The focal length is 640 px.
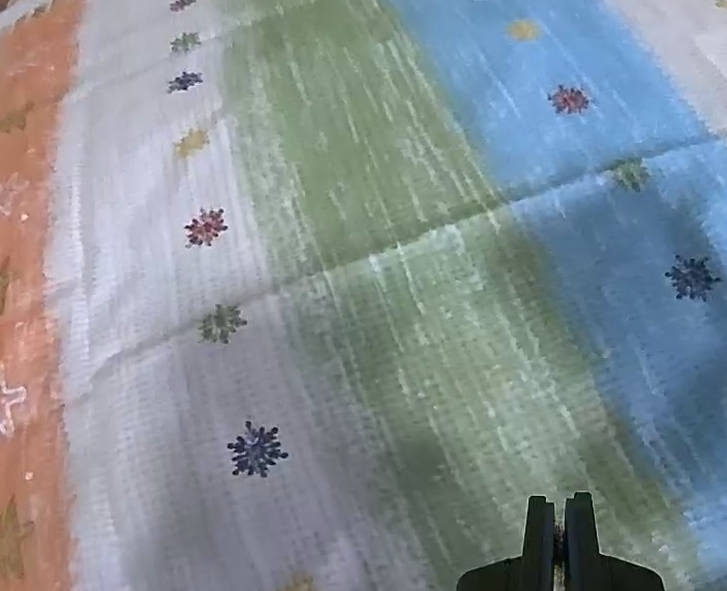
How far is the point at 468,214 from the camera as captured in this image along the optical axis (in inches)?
10.87

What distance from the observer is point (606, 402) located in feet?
0.73

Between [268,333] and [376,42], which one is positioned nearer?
[268,333]

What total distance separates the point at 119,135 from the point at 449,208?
0.21 meters

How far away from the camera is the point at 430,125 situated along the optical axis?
1.018ft

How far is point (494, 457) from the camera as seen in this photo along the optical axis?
22.1 centimetres

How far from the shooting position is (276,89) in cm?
34.6

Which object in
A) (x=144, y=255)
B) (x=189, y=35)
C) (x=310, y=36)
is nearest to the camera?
(x=144, y=255)

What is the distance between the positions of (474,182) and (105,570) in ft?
0.75

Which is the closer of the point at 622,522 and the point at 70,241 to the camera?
the point at 622,522

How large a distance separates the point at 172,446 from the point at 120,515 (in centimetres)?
3.6

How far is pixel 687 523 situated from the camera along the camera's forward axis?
0.629ft

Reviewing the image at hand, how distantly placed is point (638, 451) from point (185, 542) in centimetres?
17.4

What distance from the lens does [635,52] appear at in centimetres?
31.8

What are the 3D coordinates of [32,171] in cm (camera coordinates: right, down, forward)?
(-21.4, -8.0, 35.9)

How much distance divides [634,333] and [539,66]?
167 millimetres

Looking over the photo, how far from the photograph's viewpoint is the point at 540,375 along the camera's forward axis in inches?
9.18

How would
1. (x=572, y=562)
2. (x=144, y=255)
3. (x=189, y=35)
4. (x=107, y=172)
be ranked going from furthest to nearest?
(x=189, y=35) → (x=107, y=172) → (x=144, y=255) → (x=572, y=562)

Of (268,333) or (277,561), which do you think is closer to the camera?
(277,561)

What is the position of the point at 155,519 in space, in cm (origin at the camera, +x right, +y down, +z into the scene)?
(-8.6, 8.2, 23.0)

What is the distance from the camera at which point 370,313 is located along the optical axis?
0.26 metres

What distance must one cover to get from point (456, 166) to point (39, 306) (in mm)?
221

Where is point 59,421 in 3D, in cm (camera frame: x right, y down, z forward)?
(-14.2, 5.1, 26.2)
